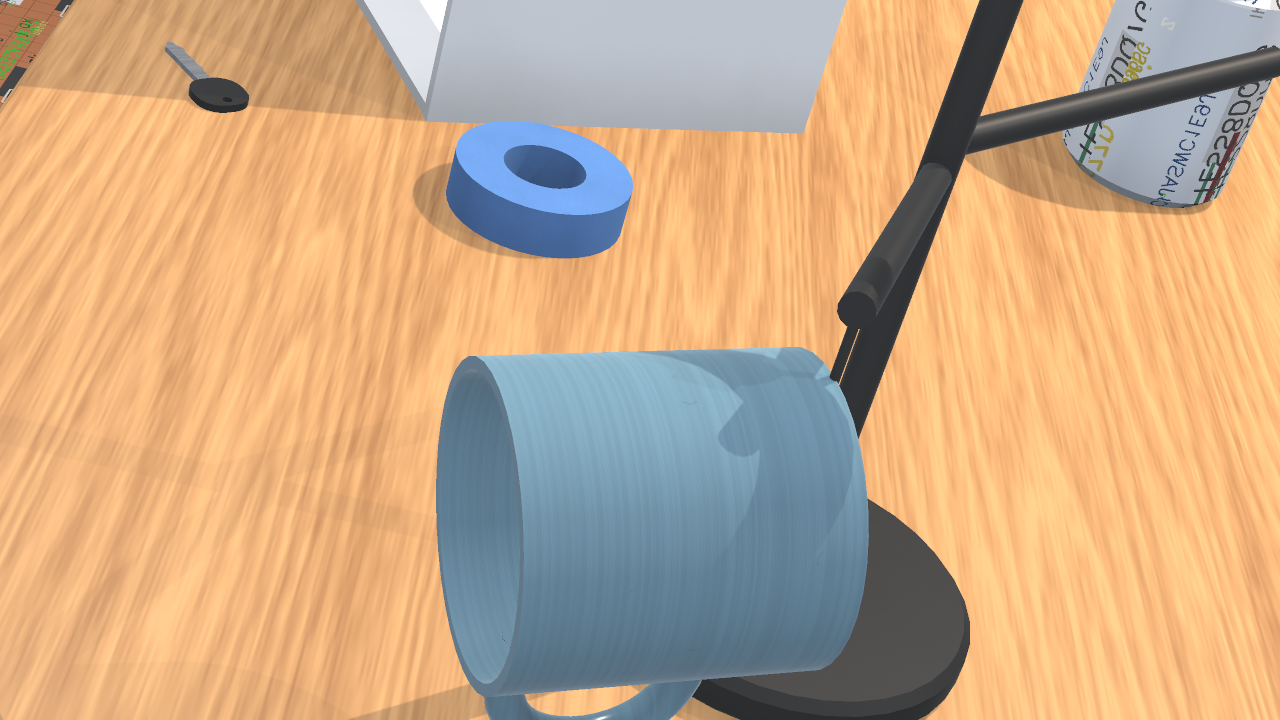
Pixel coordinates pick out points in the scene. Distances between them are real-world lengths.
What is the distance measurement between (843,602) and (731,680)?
135mm

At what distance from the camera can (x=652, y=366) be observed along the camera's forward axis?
0.470 metres

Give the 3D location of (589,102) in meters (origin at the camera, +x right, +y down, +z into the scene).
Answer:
(-0.021, -0.106, 0.875)

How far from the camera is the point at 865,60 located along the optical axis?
1.011m

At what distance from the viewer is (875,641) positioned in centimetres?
62.3

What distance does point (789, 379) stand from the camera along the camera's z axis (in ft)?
1.554

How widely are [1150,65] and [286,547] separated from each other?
482 mm

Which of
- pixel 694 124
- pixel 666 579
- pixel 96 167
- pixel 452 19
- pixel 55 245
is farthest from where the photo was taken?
pixel 694 124

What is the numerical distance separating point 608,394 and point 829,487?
0.170ft

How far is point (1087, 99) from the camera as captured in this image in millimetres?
584

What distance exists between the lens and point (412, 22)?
0.911 m

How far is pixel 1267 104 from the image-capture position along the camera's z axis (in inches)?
43.04

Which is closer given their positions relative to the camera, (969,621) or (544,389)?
(544,389)

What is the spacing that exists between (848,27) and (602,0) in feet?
0.738

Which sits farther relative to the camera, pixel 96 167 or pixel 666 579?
pixel 96 167

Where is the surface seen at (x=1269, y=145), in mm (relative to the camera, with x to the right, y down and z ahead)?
(310, -106, 1049)

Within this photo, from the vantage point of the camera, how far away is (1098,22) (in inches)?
44.51
